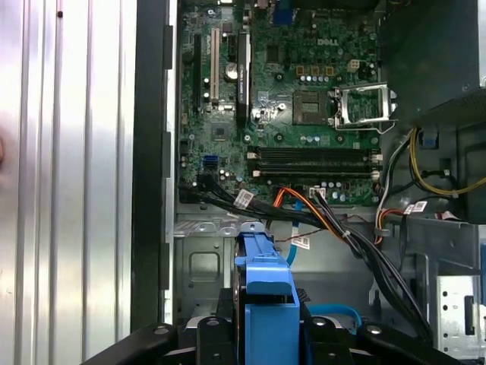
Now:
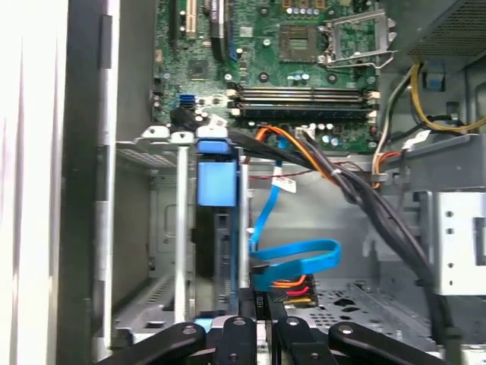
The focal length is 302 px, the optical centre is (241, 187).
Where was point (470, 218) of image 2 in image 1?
[463, 297]
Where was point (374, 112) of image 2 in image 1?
[377, 171]
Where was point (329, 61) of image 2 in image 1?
[338, 123]
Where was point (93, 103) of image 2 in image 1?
[157, 210]
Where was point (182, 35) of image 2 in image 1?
[205, 99]
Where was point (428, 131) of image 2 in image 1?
[425, 201]
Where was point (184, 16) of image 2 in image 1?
[208, 83]
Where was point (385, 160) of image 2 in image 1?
[387, 215]
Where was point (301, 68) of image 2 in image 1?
[312, 129]
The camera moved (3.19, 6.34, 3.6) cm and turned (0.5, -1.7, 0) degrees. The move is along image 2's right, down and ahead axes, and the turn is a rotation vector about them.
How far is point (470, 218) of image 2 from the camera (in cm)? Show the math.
In image 1: (463, 297)
Lens distortion: small
With the camera's turn undone = (463, 297) rotated by (-0.5, 1.7, 0) degrees = (478, 303)
Disparity in y = 303 - 218 = 85 px
Pixels from centre = 303 - 187 = 116 px
Depth = (focal length · move down - pixels from centre · move ahead) / disparity = (302 · 6.34 - 116 · 3.6) / 85 = (1914.68 - 417.6) / 85 = 1497.08 / 85 = 17.6 cm
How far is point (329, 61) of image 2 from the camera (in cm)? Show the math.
In image 1: (338, 123)
Lens distortion: small
With the camera's turn undone = (338, 123) rotated by (-0.5, 1.7, 0) degrees = (348, 125)
Disparity in y = 125 - 61 = 64 px
Pixels from centre = 125 - 187 = -62 px
Depth = (focal length · move down - pixels from centre · move ahead) / disparity = (302 · 6.34 - (-62) · 3.6) / 64 = (1914.68 - (-223.2)) / 64 = 2137.88 / 64 = 33.4 cm
